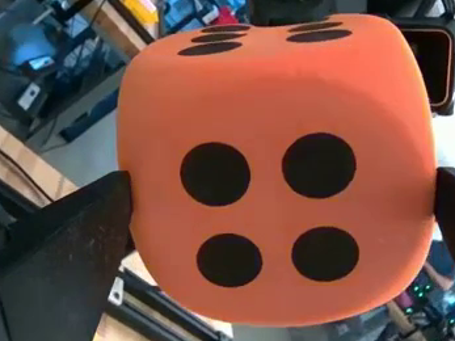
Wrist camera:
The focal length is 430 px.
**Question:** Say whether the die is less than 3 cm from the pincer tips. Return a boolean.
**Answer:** true

